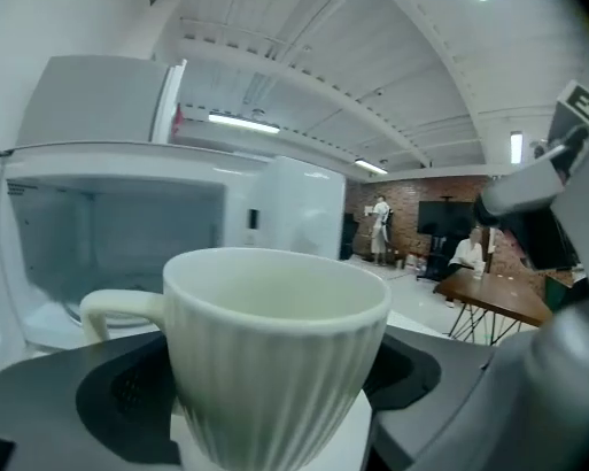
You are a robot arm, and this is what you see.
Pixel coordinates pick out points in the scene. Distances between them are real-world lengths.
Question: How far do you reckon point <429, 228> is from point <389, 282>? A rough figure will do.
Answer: Looks like 1.6 m.

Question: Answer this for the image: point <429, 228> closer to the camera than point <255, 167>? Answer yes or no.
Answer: no

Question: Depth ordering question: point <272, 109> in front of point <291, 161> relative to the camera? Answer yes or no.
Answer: no

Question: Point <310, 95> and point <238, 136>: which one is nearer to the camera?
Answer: Going with point <310, 95>.

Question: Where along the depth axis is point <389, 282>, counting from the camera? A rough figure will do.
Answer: 3.1 m, roughly.

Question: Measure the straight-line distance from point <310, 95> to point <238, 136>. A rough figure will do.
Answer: Somewhere around 1.8 m.

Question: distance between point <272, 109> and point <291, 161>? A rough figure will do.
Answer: Around 3.4 m, point to point.

